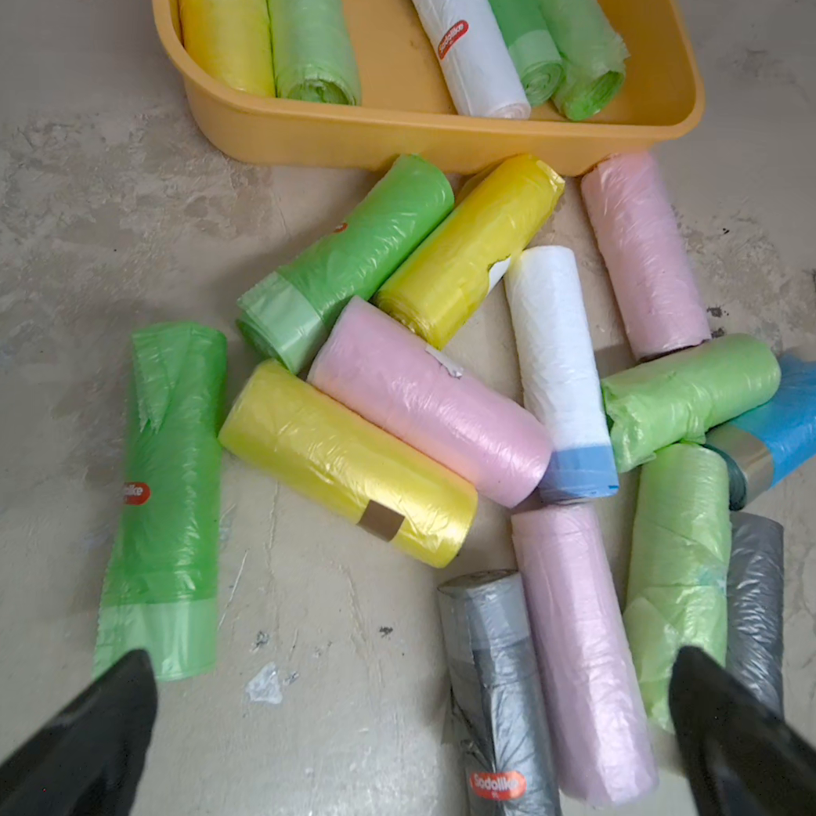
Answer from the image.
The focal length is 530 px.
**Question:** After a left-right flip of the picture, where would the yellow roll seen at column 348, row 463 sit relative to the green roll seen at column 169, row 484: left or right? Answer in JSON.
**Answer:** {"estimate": "left"}

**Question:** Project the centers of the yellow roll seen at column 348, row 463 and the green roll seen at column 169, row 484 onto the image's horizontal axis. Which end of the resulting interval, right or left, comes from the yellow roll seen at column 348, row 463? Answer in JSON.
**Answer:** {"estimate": "right"}

